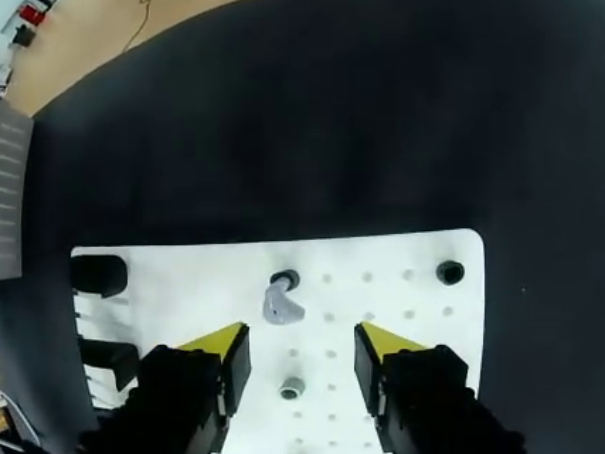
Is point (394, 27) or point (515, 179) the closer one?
point (515, 179)

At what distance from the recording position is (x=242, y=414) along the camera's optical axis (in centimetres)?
15.4

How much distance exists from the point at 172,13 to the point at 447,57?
1725mm

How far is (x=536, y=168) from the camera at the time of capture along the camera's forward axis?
0.124 m

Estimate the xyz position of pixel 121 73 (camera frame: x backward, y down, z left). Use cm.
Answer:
(-21.5, -14.1, 17.1)

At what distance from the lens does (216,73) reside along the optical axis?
18.1cm

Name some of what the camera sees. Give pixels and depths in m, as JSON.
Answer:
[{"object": "grey earbud", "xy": [285, 302], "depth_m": 0.121}]

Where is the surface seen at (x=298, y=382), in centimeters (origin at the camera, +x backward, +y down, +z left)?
(-14.4, 8.2, 0.3)

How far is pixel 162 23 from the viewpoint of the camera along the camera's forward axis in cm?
123.7

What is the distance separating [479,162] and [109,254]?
0.248 metres

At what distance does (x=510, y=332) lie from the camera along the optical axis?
4.84 inches

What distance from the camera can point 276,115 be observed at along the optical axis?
0.165 meters

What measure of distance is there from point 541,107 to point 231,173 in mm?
191

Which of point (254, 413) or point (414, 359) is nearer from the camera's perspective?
point (414, 359)

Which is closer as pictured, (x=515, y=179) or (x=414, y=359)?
(x=414, y=359)

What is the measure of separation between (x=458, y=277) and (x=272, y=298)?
8.2cm

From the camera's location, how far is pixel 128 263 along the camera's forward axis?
0.183 m

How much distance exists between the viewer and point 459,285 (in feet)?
0.422
